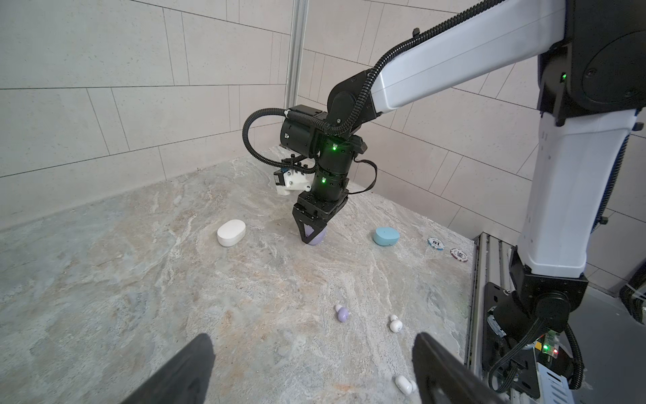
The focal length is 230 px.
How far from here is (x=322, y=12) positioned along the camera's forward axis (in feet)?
2.204

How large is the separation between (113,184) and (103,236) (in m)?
0.163

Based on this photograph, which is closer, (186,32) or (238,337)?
(238,337)

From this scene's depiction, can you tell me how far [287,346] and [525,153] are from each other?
66.2 centimetres

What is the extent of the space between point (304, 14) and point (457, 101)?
1.678 ft

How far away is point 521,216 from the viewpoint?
58.5 cm

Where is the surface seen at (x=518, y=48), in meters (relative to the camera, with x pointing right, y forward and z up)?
(0.208, 0.227, 0.156)

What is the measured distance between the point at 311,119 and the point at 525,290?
39.2 centimetres

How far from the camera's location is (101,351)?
0.910 ft

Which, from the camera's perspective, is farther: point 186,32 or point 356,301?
point 186,32

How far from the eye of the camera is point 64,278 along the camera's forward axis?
1.107 feet

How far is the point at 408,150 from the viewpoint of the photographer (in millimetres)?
683

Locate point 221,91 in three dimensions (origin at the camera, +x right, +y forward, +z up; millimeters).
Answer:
(-249, 623, 318)

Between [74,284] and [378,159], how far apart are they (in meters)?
0.755

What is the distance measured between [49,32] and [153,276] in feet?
1.292

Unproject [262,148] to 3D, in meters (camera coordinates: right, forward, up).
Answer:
(-0.186, 0.840, 0.230)

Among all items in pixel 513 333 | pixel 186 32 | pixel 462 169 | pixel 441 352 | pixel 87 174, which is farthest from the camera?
pixel 462 169

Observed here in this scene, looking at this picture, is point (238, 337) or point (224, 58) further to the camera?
point (224, 58)

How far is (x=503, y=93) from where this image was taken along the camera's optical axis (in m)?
0.518

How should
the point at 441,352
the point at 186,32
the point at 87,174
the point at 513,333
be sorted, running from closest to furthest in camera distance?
the point at 441,352 < the point at 513,333 < the point at 87,174 < the point at 186,32

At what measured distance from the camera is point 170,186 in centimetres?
55.3

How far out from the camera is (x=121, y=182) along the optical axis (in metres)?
0.525

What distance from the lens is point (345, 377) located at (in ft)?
0.992
